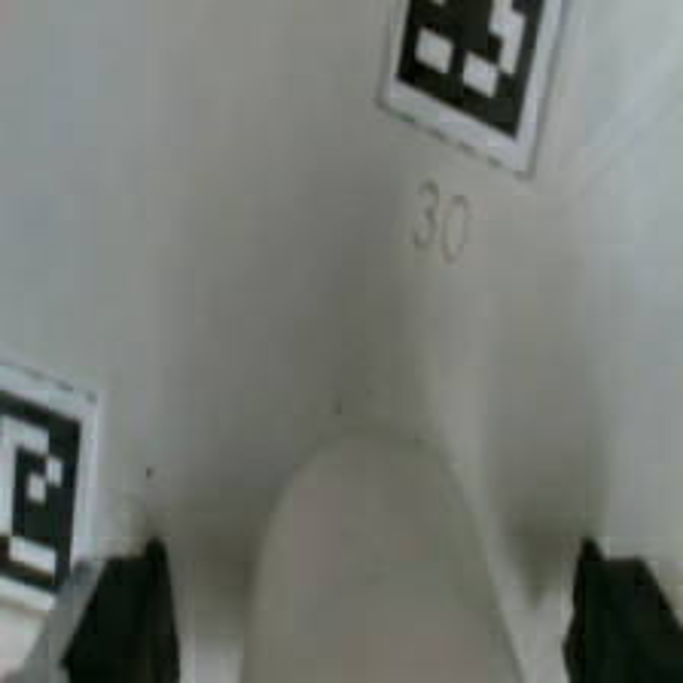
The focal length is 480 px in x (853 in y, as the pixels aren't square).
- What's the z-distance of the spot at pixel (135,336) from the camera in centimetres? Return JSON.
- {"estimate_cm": 7.8}
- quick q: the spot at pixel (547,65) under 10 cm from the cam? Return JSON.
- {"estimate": true}
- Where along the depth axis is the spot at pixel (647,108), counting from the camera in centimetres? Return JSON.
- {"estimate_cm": 7.5}
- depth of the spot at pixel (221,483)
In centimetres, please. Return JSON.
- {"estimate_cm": 8.3}
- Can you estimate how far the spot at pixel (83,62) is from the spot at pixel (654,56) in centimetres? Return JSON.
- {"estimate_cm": 8.5}
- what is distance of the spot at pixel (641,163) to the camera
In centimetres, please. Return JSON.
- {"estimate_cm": 7.6}
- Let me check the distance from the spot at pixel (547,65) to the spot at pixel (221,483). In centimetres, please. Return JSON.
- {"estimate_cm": 6.5}
